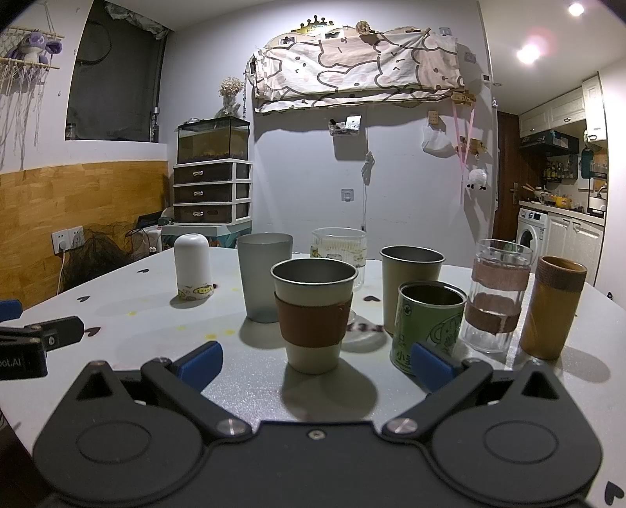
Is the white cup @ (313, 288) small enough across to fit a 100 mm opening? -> Yes
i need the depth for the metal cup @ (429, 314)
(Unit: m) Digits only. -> 0.259
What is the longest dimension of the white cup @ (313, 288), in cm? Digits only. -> 12.1
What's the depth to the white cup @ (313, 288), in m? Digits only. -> 0.246
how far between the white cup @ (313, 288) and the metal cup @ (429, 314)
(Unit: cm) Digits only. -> 11.2
